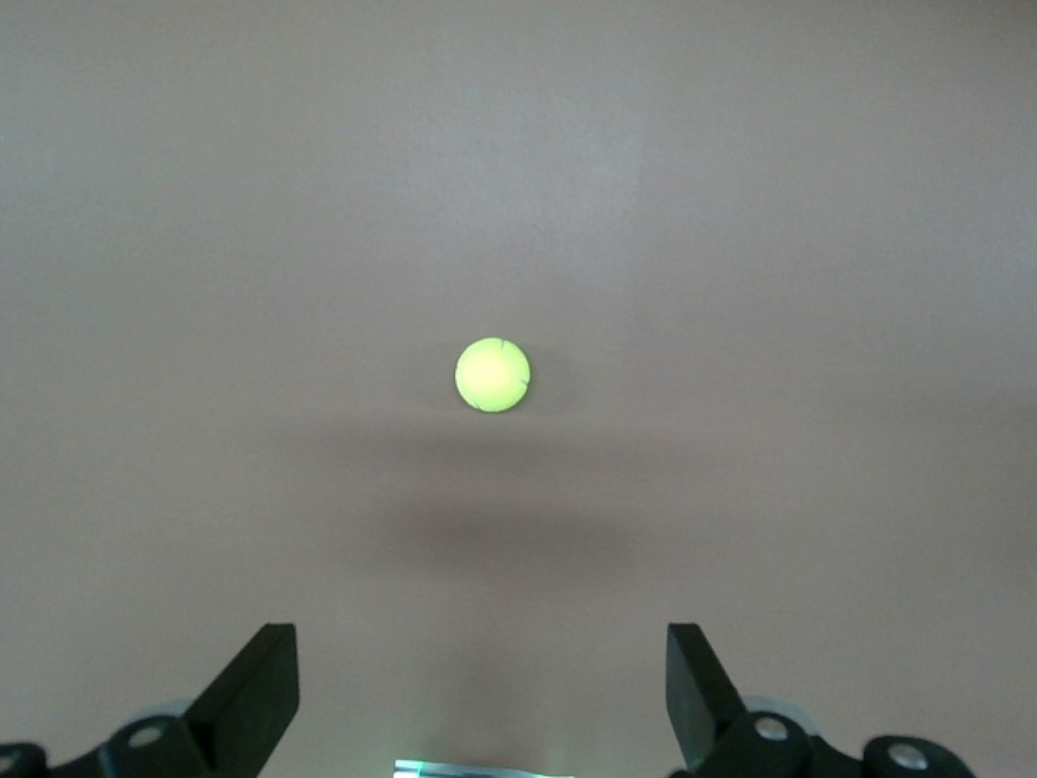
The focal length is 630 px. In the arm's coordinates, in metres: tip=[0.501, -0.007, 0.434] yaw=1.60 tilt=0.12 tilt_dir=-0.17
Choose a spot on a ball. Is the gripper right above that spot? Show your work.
Ball: at (495, 373)
Going straight down, the gripper lands at: (522, 371)
Offset right in the image ≈ -0.025 m
Offset up in the image ≈ 0.000 m
Image right, in the arm's axes = (cos(yaw), sin(yaw)) = (cos(1.60), sin(1.60)) = (-0.029, 1.000)
Image up, in the arm's axes = (-sin(yaw), cos(yaw)) = (-1.000, -0.029)
Move = offset right × image right + offset up × image up = -0.025 × (-0.029, 1.000) + 0.000 × (-1.000, -0.029) = (0.001, -0.025) m
Goal = tip + move = (0.501, -0.007) + (0.001, -0.025) = (0.502, -0.032) m
Length of the move = √(0.001² + (-0.025)²) = 0.025 m
Lined up (within 0.02 m)? 0.025 ≥ 0.02, so no
